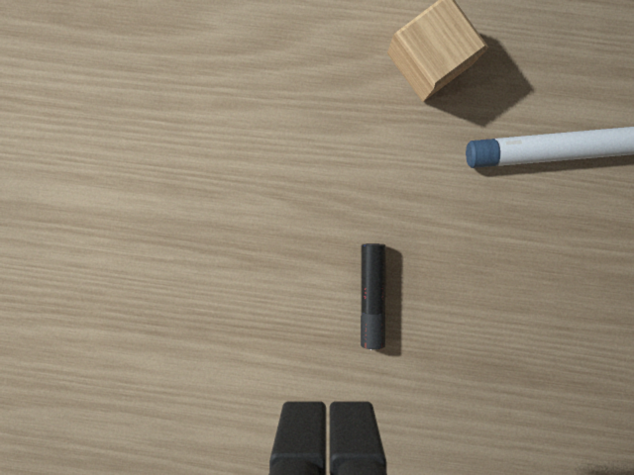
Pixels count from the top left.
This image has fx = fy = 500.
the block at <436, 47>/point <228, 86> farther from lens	point <228, 86>
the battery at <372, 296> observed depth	20.7 centimetres
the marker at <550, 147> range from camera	20.1 centimetres
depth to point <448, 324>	21.7 centimetres
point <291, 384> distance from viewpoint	22.0 centimetres
